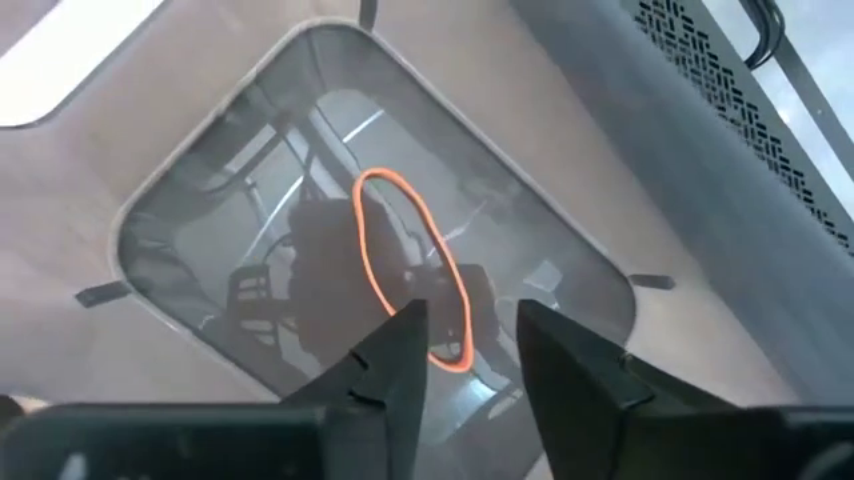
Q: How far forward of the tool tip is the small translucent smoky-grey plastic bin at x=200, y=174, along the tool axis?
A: Roughly 4.9 centimetres ahead of the tips.
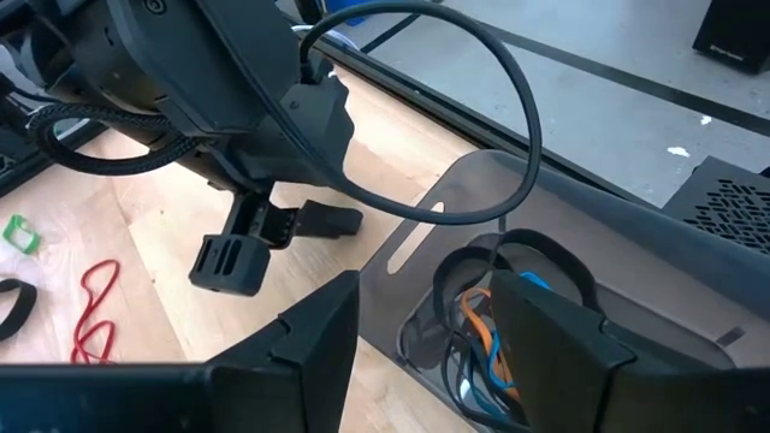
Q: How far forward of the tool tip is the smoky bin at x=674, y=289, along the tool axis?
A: Roughly 10.7 centimetres ahead of the tips.
